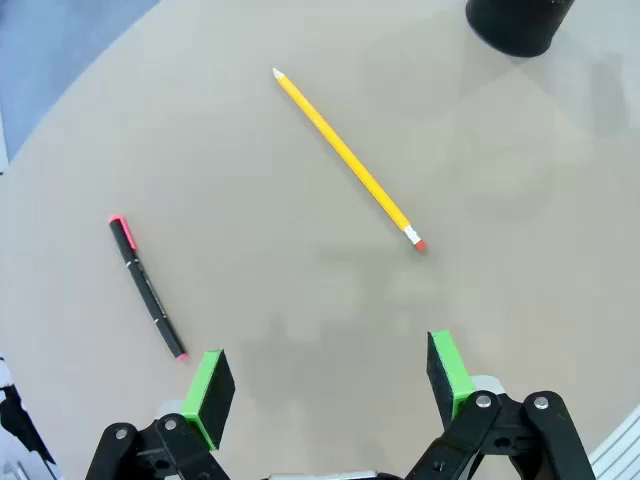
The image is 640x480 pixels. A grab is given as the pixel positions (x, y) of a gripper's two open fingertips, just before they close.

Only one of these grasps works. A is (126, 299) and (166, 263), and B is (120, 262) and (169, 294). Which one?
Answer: A

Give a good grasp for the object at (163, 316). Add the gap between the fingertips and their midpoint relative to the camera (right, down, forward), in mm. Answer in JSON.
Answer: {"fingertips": [[134, 295], [160, 274]], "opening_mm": 32, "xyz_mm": [-143, 31, 272]}

